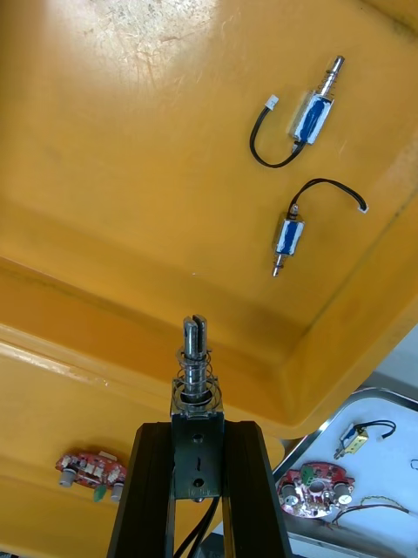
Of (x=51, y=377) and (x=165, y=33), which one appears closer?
(x=165, y=33)

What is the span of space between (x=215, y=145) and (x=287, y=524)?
45.8 centimetres

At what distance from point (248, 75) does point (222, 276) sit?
14.9 centimetres

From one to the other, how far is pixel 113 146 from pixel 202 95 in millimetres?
71

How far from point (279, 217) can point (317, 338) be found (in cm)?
11.4

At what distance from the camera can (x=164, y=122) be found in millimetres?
234

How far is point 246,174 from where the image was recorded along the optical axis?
0.249 metres

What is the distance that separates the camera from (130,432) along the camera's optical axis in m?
0.379

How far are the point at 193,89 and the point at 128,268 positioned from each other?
14.5 cm

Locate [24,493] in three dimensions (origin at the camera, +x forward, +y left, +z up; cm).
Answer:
(42.2, 22.0, -27.8)

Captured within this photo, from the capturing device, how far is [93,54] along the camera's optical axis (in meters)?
0.217

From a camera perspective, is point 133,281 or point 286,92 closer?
point 286,92

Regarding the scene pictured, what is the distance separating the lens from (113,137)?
239 mm

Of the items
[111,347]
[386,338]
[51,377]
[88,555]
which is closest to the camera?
[386,338]

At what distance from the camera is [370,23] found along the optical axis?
0.677 feet

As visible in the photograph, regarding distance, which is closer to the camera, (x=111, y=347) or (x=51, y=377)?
(x=111, y=347)

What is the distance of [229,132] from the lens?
23.6 cm

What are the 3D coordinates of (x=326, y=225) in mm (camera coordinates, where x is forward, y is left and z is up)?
(266, -97, 35)

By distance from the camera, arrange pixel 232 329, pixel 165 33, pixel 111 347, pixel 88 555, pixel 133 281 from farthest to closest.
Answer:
pixel 88 555
pixel 232 329
pixel 133 281
pixel 111 347
pixel 165 33

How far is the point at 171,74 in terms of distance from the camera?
22.1 centimetres

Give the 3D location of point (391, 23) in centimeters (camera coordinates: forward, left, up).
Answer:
(20.6, -11.6, 15.0)

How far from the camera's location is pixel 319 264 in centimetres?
28.1

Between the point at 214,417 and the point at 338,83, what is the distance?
0.729ft
